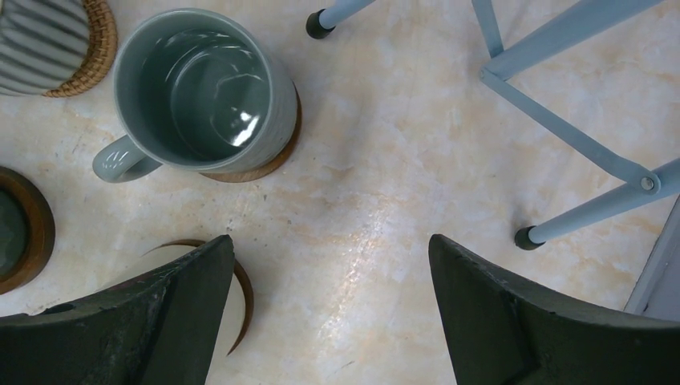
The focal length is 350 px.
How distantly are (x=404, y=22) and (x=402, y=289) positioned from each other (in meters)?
0.229

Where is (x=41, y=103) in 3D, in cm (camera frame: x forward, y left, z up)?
(28.1, 24.5, 7.5)

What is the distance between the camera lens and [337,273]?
30.3cm

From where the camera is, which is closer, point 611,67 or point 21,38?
point 21,38

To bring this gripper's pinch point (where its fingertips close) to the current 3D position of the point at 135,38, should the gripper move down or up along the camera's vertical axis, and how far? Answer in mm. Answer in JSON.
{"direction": "up", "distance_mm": 106}

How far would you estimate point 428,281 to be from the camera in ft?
1.009

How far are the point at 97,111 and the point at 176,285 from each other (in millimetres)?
262

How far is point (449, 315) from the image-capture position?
0.123 meters

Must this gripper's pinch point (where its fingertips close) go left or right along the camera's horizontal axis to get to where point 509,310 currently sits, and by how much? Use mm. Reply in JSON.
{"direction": "right", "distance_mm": 44}

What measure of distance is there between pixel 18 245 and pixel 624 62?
0.527 metres

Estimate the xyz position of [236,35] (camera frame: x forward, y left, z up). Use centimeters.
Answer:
(19.9, 6.0, 9.2)

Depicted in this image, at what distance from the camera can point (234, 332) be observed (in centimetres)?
27.8

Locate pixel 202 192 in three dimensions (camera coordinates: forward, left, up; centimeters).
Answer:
(29.3, 11.7, 0.2)

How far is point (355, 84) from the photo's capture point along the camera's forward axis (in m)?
0.292

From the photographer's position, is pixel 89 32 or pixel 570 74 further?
pixel 570 74

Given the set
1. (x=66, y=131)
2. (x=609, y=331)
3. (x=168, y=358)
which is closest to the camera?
(x=609, y=331)

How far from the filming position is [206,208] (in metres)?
0.294

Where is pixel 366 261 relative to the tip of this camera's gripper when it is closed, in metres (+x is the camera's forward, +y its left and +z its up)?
(0.155, -0.026, -0.038)

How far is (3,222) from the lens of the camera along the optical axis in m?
0.261

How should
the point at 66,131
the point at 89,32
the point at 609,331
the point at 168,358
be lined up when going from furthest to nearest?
the point at 66,131
the point at 89,32
the point at 168,358
the point at 609,331

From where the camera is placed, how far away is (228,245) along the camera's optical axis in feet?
0.468

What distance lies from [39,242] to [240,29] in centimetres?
24.6

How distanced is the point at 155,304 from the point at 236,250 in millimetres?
220

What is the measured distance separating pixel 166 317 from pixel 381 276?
23.4 centimetres

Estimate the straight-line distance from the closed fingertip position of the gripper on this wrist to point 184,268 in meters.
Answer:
0.063

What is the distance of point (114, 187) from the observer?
0.289 metres

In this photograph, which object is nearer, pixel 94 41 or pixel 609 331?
pixel 609 331
